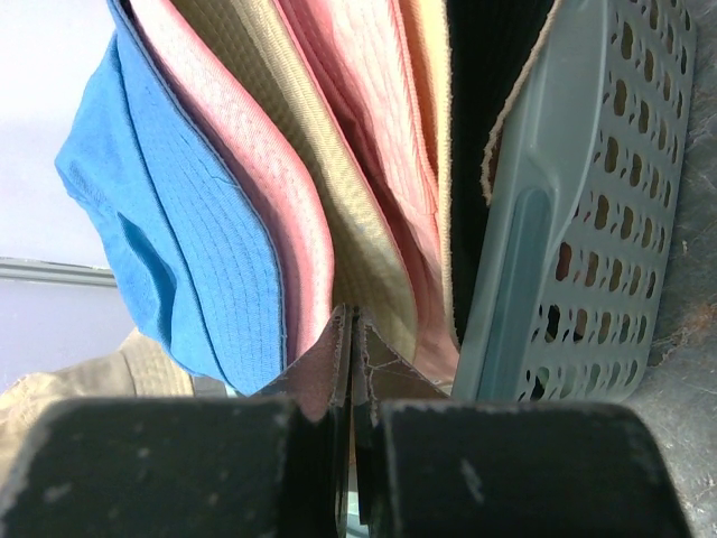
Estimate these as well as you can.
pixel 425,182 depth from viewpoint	4.0 in.
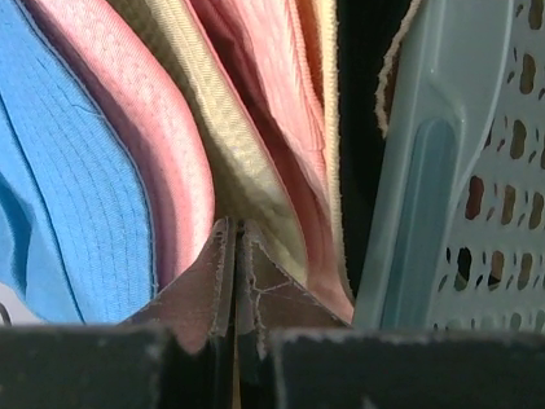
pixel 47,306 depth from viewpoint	7.9 in.
